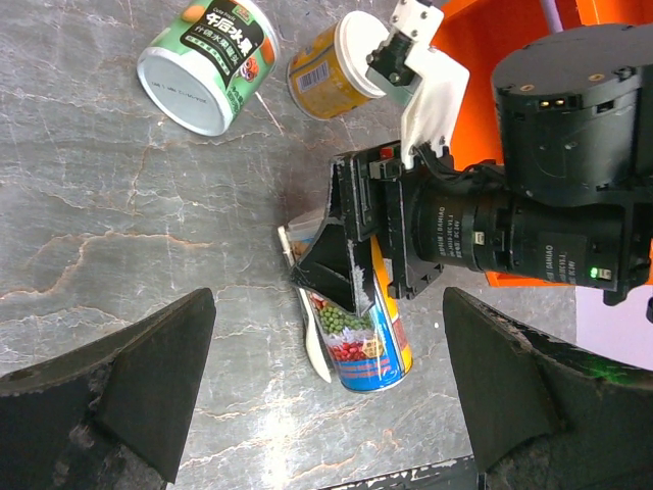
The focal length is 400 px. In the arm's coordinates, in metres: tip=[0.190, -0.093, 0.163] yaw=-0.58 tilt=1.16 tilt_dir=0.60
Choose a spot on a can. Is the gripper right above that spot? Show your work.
Can: pixel (207, 63)
Spot straight below the gripper: (175, 298)
Error right in the picture ≈ -0.011 m, after correcting for the viewing angle (in raw pixels, the point is right of the landing spot)
Error up in the picture ≈ 0.134 m
Picture right, in the arm's axes = (cos(yaw), sin(yaw)) = (cos(-0.58), sin(-0.58)) = (0.836, -0.548)
Picture up, in the arm's axes = (-sin(yaw), cos(yaw)) = (0.548, 0.836)
Move = error right × picture right + error up × picture up = -0.011 × (0.836, -0.548) + 0.134 × (0.548, 0.836) = (0.064, 0.118) m
Target = tip + move = (0.190, -0.093) + (0.064, 0.118) = (0.254, 0.025) m
Distance to move = √(0.064² + 0.118²) = 0.134 m
Lined up (within 0.02 m)? 0.134 ≥ 0.02, so no
